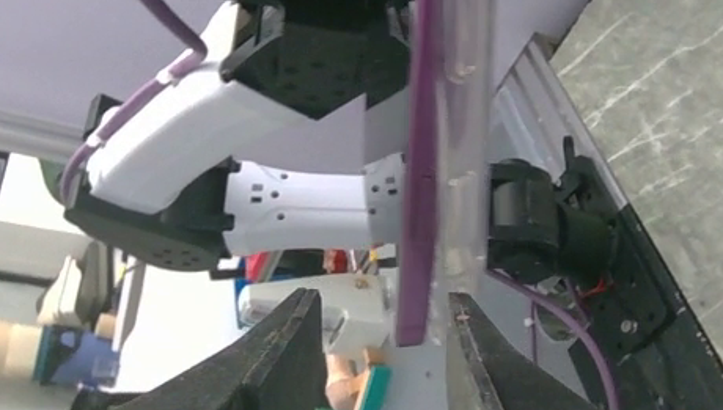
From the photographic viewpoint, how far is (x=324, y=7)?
0.968 ft

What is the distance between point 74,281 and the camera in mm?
3038

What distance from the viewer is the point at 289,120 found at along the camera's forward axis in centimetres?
36.9

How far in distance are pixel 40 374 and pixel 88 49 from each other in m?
2.441

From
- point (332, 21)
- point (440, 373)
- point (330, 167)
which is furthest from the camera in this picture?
point (330, 167)

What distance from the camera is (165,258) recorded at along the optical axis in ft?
1.704

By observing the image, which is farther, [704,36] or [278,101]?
[704,36]

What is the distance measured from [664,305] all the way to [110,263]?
2.862 metres

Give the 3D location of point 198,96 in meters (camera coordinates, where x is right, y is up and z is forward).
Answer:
(-0.086, 0.058, 0.370)

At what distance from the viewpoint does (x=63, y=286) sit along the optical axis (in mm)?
3045

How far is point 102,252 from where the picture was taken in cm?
308.4

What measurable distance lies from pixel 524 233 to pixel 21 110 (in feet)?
1.846

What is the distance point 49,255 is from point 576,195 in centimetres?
307.8

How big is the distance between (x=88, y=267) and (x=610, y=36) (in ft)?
9.218

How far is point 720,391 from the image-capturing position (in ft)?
1.526

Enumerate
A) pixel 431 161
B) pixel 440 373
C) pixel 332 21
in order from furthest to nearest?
pixel 440 373
pixel 332 21
pixel 431 161

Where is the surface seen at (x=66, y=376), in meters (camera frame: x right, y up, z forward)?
(-1.170, -0.684, 2.785)

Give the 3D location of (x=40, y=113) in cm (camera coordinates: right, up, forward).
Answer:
(-34.8, 9.9, 76.6)

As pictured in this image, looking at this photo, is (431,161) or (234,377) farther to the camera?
(431,161)

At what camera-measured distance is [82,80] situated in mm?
741

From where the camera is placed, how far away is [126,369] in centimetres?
276.6

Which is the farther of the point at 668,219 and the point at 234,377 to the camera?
the point at 668,219

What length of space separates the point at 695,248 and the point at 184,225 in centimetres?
39.0
